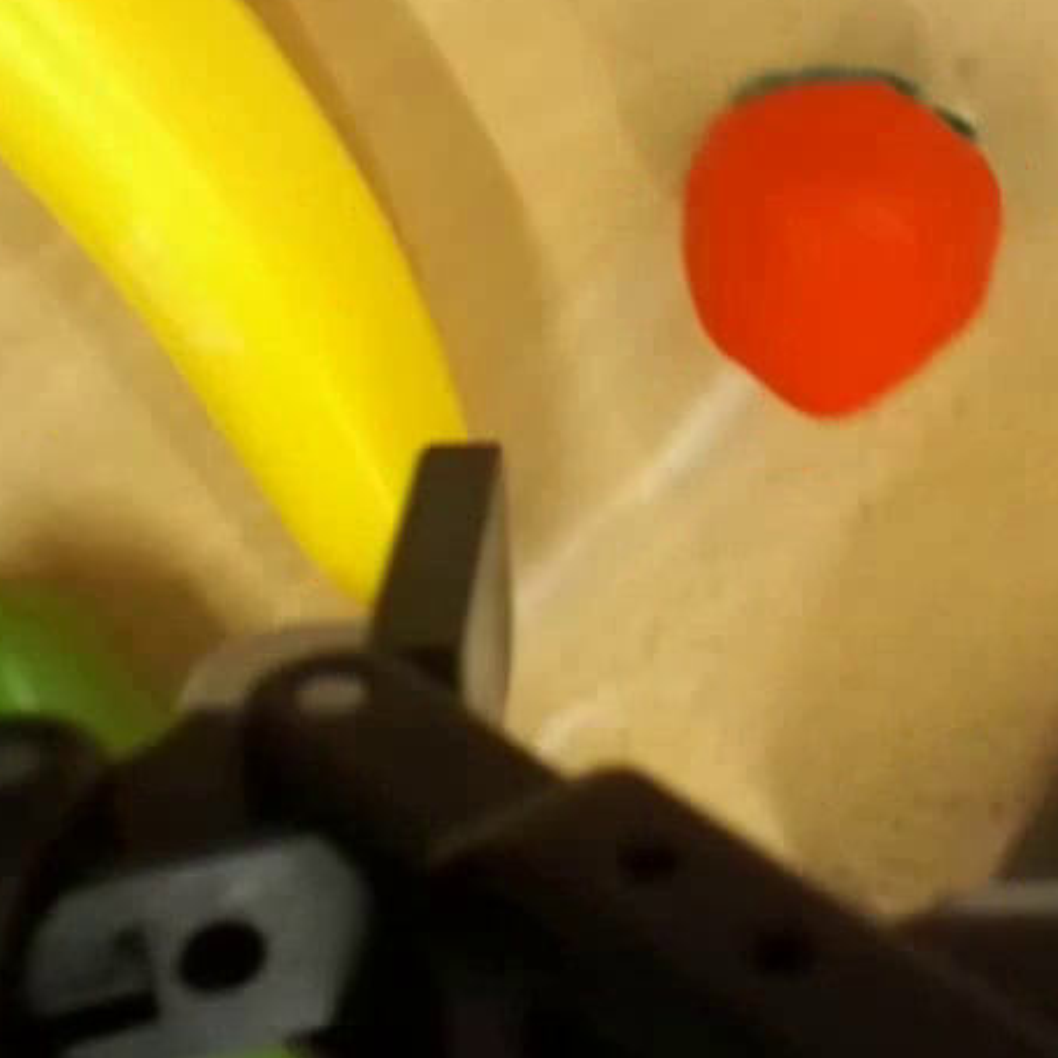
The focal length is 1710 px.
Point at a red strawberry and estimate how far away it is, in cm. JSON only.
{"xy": [845, 238], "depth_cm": 23.3}
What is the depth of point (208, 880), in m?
0.100
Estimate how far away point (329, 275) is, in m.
0.236
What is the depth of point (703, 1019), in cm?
7.7
